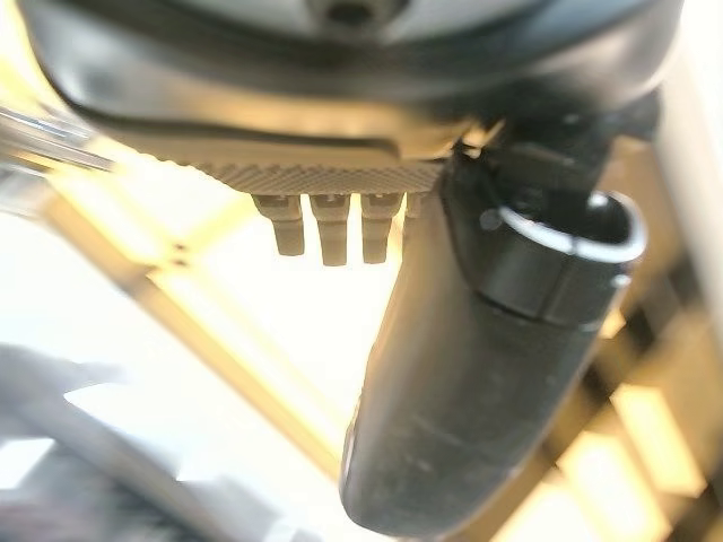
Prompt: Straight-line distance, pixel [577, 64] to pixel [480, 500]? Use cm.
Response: 8 cm

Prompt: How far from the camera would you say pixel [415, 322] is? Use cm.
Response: 6 cm

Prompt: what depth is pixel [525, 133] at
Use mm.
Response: 48 mm

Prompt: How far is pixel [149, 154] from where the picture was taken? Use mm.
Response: 60 mm

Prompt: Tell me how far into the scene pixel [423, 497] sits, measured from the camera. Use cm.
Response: 7 cm

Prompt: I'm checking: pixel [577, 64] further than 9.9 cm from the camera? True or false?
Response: False

